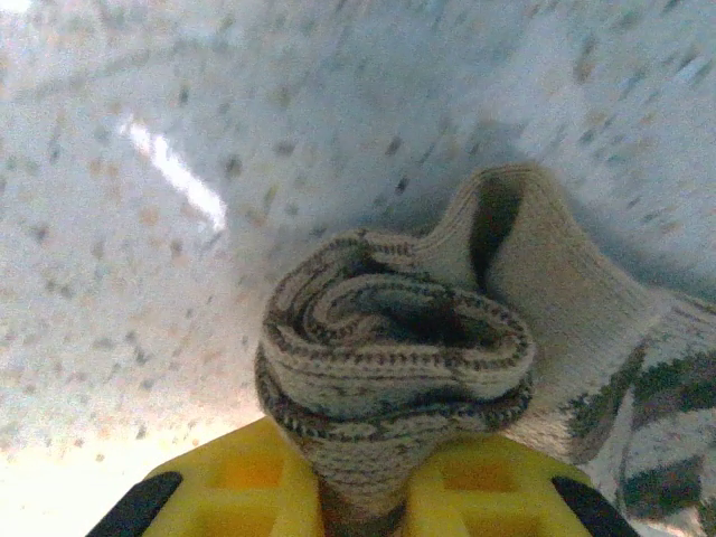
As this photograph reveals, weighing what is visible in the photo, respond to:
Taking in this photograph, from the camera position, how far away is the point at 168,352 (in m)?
0.095

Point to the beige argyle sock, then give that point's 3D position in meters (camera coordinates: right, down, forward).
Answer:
[392, 359], at (0.004, 0.012, 0.057)

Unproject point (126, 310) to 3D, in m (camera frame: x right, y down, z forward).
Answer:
(-0.046, 0.008, 0.087)

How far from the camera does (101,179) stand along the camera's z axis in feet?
0.228

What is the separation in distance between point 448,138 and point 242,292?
0.048m

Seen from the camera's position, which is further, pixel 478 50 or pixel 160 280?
pixel 160 280

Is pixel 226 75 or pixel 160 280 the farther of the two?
pixel 160 280

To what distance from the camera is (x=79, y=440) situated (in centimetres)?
11.3

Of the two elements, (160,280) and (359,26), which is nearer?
(359,26)

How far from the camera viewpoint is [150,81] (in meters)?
0.061

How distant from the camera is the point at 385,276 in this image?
72 mm

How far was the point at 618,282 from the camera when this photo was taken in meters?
0.068

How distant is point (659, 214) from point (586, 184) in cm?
1.7

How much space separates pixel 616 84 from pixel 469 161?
24 mm

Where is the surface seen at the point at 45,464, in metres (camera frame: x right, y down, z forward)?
(-0.086, 0.054, 0.119)

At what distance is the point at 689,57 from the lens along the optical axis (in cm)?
6.3

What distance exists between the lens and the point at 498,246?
7.6 centimetres
